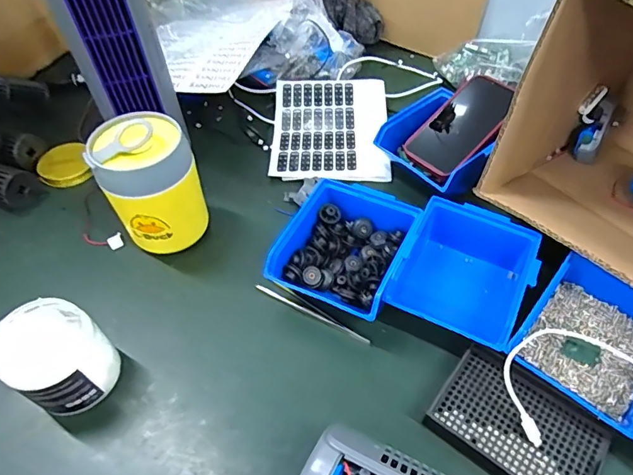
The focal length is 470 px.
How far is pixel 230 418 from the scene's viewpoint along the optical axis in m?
0.420

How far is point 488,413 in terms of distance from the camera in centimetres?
39.3

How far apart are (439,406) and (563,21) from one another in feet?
1.103

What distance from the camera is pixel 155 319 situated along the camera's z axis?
0.496 meters

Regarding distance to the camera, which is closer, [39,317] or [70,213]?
[39,317]

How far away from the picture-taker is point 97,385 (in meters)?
0.420

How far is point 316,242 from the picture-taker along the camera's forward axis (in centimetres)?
49.7

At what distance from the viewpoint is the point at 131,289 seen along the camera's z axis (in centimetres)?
51.9

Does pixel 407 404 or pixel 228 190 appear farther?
pixel 228 190

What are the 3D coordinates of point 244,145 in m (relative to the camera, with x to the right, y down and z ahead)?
(-0.098, -0.127, 0.652)

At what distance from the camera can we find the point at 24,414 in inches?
17.10

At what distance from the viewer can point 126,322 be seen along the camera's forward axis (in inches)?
19.38

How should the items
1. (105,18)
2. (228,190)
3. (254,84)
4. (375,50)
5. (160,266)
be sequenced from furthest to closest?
1. (375,50)
2. (254,84)
3. (228,190)
4. (160,266)
5. (105,18)

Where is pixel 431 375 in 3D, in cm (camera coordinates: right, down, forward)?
(10.9, 13.1, 43.2)

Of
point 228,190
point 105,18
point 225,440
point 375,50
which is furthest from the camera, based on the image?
point 375,50

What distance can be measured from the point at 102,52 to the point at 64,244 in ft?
0.712

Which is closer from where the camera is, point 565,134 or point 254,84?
point 565,134

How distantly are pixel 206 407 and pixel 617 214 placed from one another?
1.561ft

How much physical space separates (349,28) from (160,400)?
62.0 centimetres

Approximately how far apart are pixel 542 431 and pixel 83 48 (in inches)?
22.30

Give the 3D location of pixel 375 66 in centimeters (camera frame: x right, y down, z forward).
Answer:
(9.4, -26.8, 73.2)

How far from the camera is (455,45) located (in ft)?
2.393

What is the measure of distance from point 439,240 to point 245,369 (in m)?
0.255
